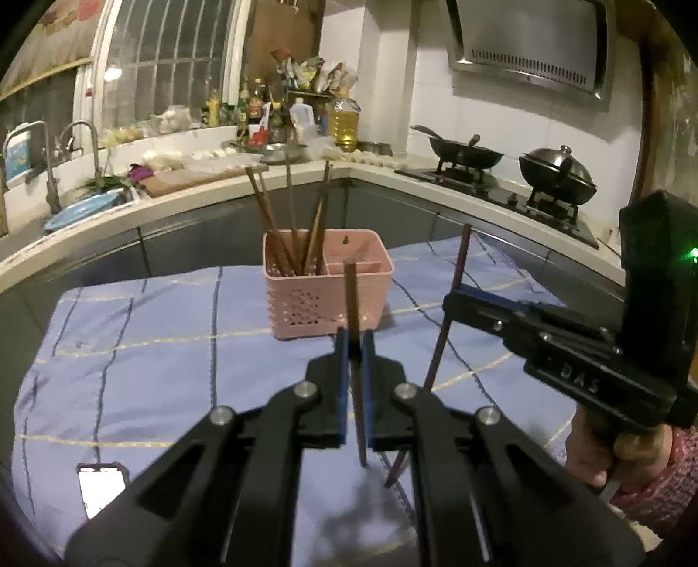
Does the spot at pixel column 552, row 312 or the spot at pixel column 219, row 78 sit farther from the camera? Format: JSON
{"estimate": "spot at pixel column 219, row 78"}
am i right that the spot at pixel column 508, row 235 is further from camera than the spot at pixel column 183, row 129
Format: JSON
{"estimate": false}
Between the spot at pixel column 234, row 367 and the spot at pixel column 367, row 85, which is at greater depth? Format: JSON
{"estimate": "spot at pixel column 367, row 85"}
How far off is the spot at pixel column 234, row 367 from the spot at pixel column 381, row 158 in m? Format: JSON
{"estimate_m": 0.970}
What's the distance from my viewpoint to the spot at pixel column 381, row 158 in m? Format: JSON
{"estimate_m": 1.020}
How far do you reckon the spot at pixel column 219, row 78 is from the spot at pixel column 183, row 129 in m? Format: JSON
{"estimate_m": 0.370}
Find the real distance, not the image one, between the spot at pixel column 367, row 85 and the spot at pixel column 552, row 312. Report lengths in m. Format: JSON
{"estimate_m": 1.401}
